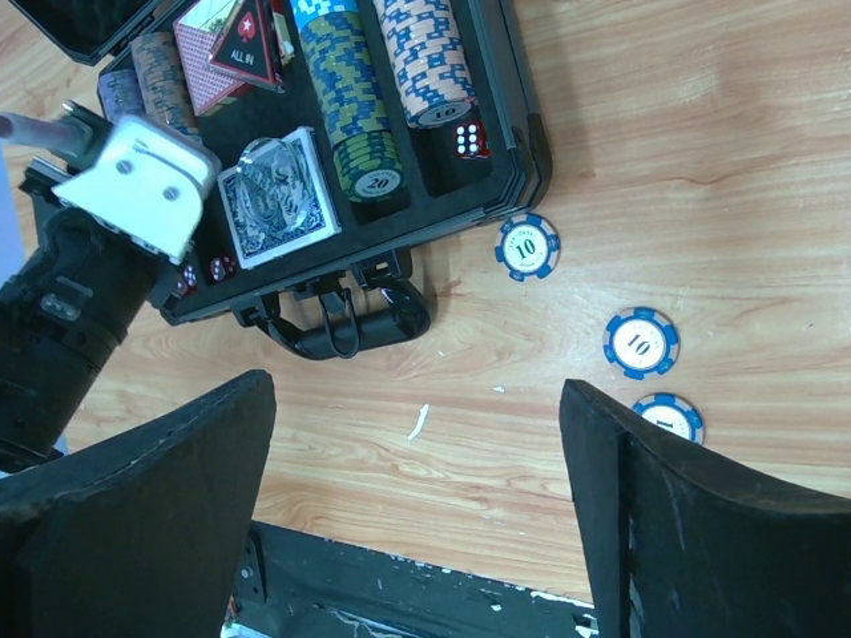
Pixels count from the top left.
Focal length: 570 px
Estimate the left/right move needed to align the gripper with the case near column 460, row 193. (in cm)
Just about 1.8cm to the right.
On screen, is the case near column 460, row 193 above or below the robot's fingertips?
The case near column 460, row 193 appears above the robot's fingertips in the shot.
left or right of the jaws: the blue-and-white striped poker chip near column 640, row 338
Right.
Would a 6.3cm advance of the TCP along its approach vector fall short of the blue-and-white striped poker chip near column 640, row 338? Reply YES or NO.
YES.
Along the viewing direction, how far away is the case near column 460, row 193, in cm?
Depth: 29.5cm.
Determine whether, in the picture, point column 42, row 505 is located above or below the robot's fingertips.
Point column 42, row 505 appears below the robot's fingertips in the picture.
